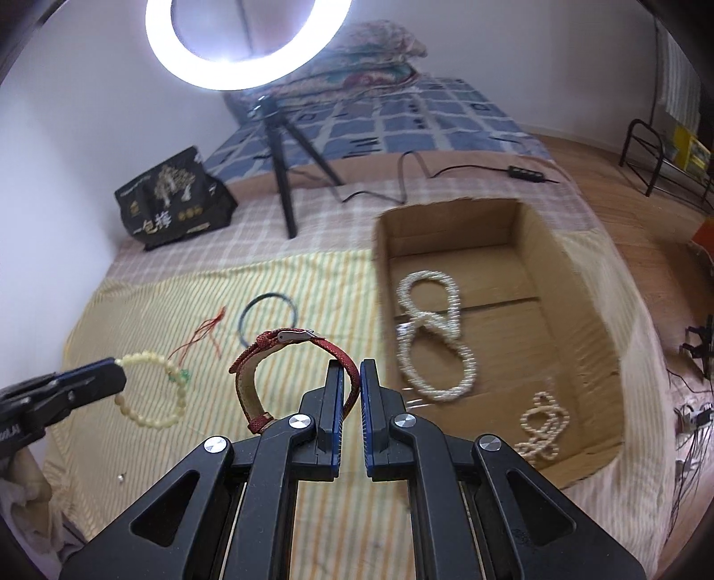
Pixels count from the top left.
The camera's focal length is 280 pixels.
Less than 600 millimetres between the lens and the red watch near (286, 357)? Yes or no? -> Yes.
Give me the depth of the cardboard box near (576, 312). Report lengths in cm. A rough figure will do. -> 18
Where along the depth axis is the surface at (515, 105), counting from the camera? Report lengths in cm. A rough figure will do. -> 107
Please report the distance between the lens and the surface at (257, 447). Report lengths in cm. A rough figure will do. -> 7
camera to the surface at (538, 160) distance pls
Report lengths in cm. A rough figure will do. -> 40
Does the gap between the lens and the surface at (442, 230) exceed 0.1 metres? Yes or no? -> Yes.
